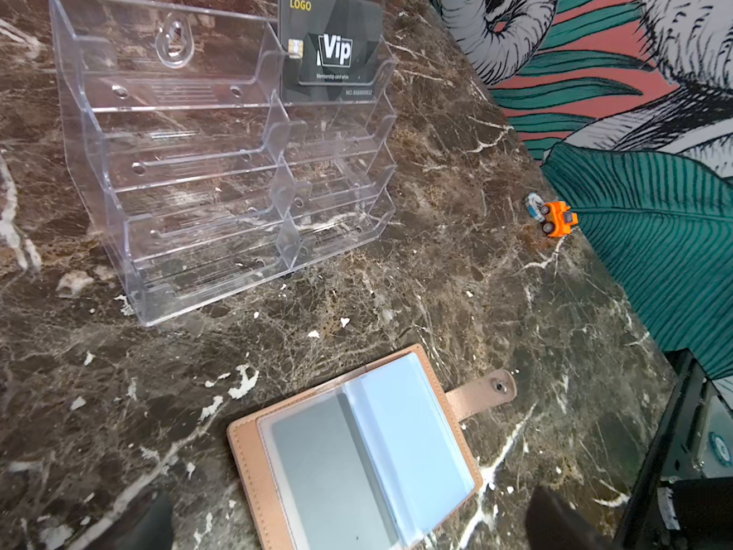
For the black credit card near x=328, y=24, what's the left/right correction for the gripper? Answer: left: 1.1 centimetres
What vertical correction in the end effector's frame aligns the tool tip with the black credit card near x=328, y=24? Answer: up: 12.3 centimetres
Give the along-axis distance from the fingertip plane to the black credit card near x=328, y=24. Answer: ~21.5 centimetres
